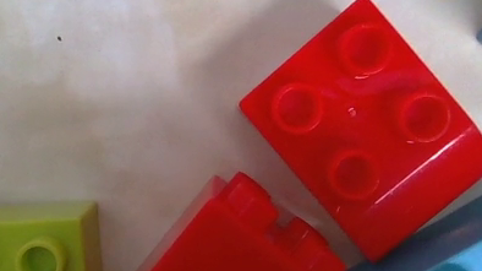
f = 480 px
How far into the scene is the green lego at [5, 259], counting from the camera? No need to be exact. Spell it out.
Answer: Four inches.
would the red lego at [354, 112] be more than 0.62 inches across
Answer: Yes.
